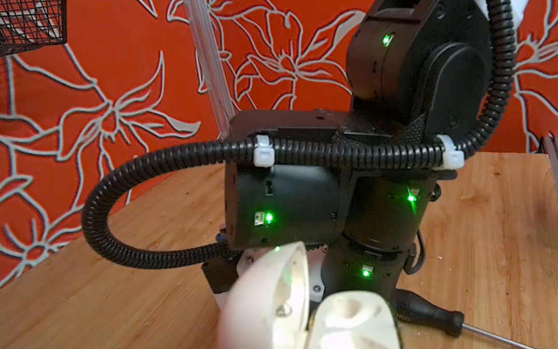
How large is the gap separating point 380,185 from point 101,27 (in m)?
0.66

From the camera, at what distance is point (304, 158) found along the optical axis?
0.540 feet

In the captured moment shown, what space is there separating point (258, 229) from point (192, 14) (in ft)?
2.56

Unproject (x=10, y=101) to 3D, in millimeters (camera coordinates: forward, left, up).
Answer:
(596, 373, 98)

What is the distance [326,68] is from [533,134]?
0.44 m

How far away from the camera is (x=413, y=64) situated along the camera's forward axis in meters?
0.16

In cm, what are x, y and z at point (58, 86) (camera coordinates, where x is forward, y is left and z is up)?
(64.6, 33.9, 13.0)

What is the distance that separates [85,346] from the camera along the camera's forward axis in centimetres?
42.7

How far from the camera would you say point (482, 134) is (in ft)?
0.53

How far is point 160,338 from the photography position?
1.335 ft

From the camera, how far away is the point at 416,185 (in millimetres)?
186

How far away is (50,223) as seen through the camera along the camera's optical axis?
64.7cm

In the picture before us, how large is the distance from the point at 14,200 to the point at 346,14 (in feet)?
2.03

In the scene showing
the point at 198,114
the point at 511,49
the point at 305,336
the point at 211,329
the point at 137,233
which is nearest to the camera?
the point at 305,336

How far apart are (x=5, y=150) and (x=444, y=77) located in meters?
0.64

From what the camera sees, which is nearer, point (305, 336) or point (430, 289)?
point (305, 336)

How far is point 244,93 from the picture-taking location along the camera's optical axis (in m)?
0.90

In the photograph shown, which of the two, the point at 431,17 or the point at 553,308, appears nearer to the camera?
the point at 431,17

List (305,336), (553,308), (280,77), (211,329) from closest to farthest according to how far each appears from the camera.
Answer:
(305,336) → (553,308) → (211,329) → (280,77)

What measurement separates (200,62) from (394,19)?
0.77 meters

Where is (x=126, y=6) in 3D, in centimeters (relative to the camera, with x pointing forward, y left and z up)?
(72.8, 27.1, 29.2)

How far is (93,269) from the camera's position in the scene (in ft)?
1.81
